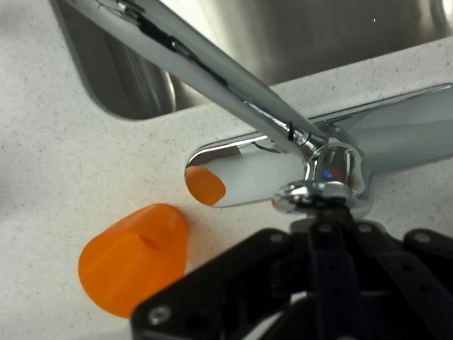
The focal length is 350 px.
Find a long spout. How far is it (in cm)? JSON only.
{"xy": [134, 18], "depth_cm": 15.5}
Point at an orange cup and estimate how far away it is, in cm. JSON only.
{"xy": [132, 260], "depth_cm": 31.0}
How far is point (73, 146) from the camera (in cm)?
31.1
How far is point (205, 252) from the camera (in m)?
0.338
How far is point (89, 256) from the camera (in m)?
0.258
